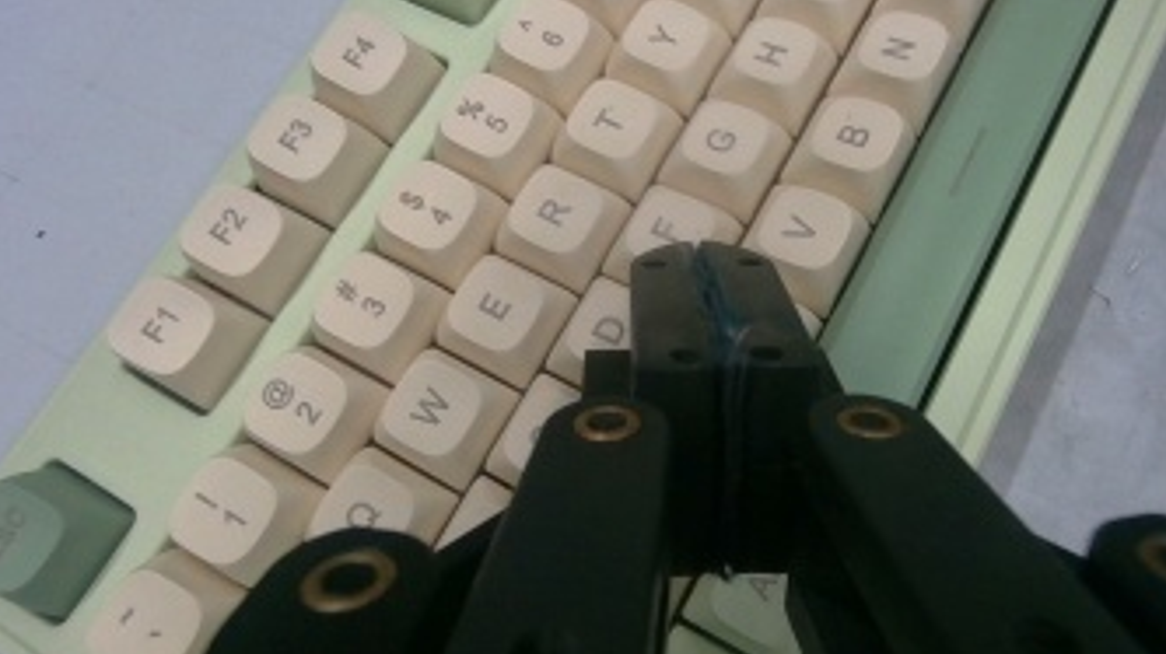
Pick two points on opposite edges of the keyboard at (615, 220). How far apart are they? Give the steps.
Physical span: about 20.2 cm
Endpoints: (46, 408), (1160, 41)
Span in the image = sqrt((1160 - 46)^2 + (408 - 41)^2) = 1173 px
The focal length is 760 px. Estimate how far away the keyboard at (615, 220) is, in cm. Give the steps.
Depth = focal length * physical span / span in the image = 760 * 20.2 / 1173 = 13.1 cm
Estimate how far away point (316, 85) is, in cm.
13.3
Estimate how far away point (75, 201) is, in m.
0.182
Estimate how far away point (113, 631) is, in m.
0.109
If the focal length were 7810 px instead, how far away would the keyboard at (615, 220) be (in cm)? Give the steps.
Depth = focal length * physical span / span in the image = 7810 * 20.2 / 1173 = 134.5 cm
